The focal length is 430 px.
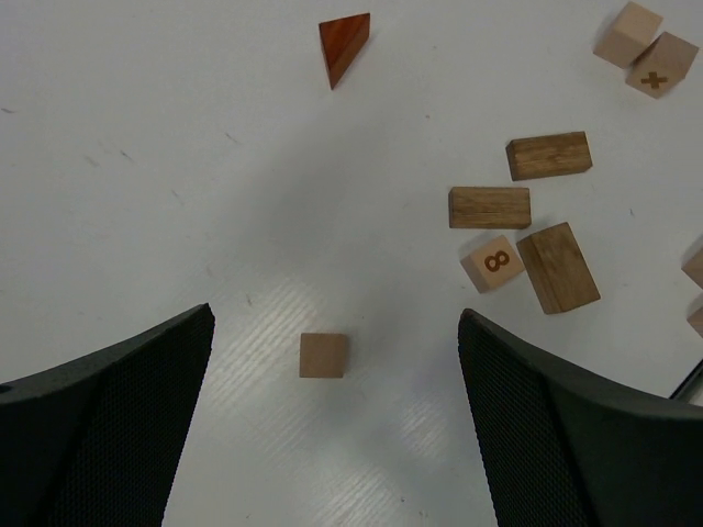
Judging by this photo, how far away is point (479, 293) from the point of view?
1.077 feet

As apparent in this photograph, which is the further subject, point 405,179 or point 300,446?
point 405,179

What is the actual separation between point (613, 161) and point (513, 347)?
0.313 m

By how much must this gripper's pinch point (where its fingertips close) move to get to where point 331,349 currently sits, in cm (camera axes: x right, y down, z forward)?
(-0.7, 3.9, 14.6)

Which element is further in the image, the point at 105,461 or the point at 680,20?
the point at 680,20

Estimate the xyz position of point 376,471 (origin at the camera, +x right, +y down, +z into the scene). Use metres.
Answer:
(0.019, 0.148, 0.308)

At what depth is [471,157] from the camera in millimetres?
346

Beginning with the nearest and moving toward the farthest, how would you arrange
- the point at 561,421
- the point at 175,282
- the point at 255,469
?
1. the point at 561,421
2. the point at 255,469
3. the point at 175,282

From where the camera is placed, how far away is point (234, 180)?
34.4cm

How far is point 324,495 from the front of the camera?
0.306 m

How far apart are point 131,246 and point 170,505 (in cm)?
19.5

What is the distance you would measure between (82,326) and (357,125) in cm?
26.6

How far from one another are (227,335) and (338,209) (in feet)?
0.423

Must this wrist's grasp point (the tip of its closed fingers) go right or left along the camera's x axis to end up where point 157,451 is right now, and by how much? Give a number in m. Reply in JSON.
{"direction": "left", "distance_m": 0.044}

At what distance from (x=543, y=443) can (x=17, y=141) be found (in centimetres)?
43.2

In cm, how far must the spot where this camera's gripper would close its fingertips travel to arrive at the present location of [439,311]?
19.3

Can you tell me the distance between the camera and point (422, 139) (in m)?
0.349

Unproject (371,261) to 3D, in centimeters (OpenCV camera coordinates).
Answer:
(1.7, -0.3, 33.3)

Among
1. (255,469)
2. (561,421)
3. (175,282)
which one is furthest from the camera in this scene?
(175,282)

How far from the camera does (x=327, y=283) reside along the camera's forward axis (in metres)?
0.330

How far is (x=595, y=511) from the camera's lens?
0.068 m

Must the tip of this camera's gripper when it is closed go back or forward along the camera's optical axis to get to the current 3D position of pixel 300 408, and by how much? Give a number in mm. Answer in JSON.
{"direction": "forward", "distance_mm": 166}

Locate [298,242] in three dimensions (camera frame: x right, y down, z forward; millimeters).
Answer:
(-40, -19, 336)

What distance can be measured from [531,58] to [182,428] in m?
0.382

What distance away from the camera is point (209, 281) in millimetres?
331

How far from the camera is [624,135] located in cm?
34.9

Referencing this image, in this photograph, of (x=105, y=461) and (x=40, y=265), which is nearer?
(x=105, y=461)
